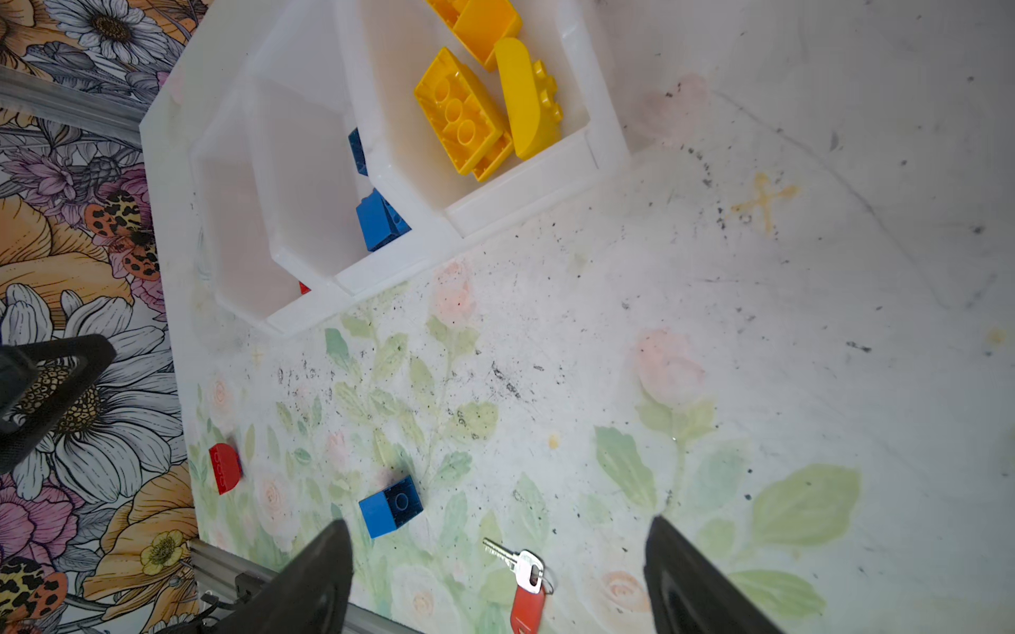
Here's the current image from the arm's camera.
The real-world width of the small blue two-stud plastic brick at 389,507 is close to 3 centimetres.
